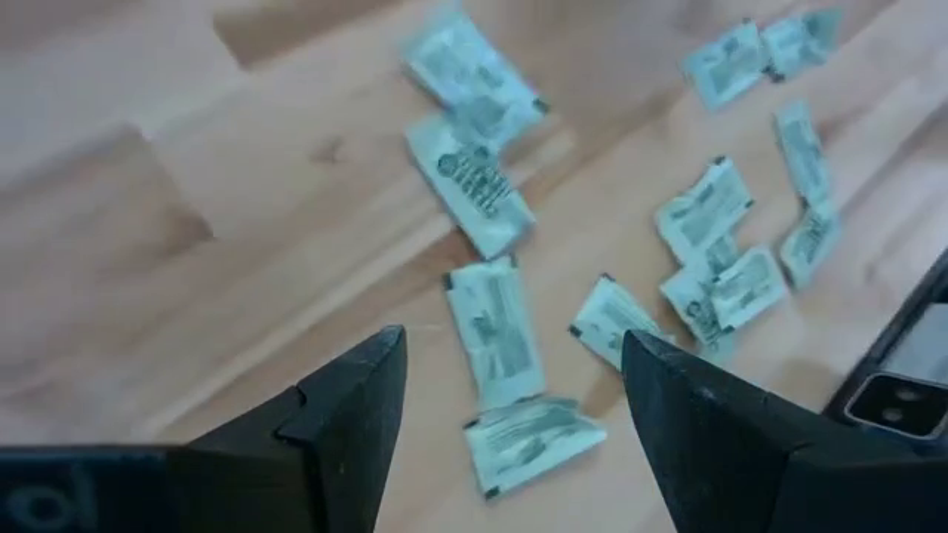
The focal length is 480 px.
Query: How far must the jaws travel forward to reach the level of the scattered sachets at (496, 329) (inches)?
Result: 3.6
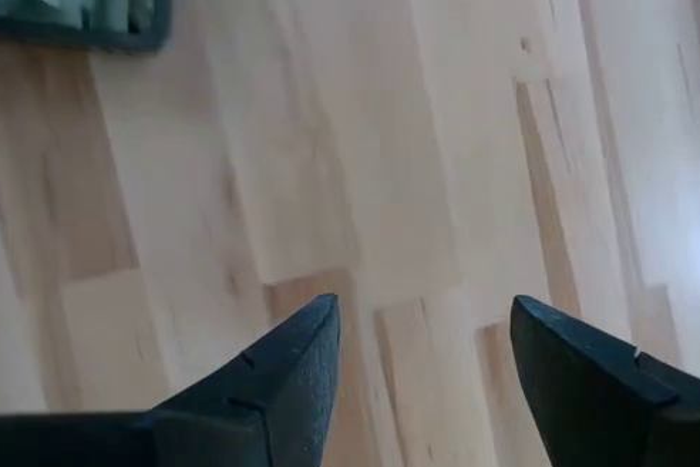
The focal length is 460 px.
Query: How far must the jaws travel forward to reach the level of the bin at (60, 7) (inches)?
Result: 2.4
